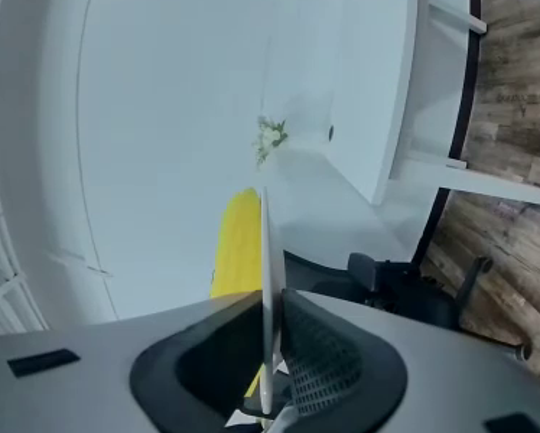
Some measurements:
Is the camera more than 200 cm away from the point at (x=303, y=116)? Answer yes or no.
no
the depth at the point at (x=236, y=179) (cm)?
Its depth is about 109.7 cm.
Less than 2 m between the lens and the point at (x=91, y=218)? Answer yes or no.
yes
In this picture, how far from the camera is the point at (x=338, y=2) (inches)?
Estimated at 26.6 in.
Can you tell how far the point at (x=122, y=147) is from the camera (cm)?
Its depth is about 106.6 cm.
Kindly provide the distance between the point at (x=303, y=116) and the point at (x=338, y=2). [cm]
I get 57.4 cm.
